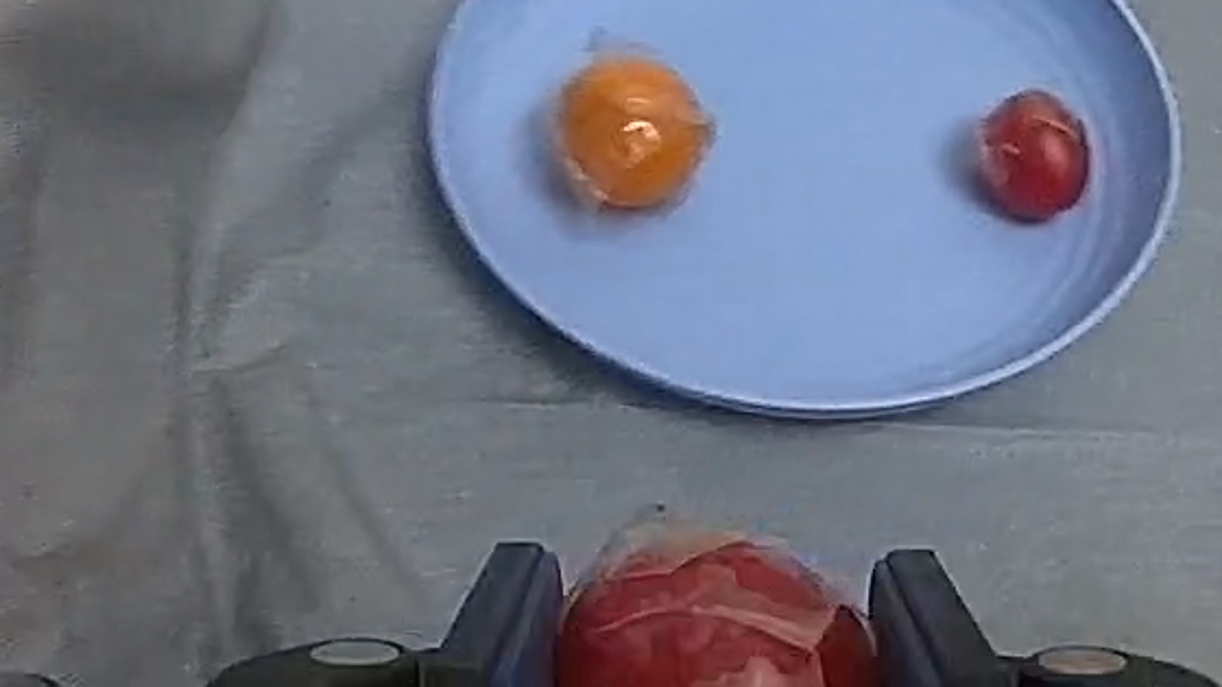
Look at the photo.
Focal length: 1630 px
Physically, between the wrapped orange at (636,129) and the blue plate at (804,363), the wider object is the blue plate.
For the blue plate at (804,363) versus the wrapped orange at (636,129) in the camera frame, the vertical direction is down.
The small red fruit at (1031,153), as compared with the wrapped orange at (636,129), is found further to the right in the image.
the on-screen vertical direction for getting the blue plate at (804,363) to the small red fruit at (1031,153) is up
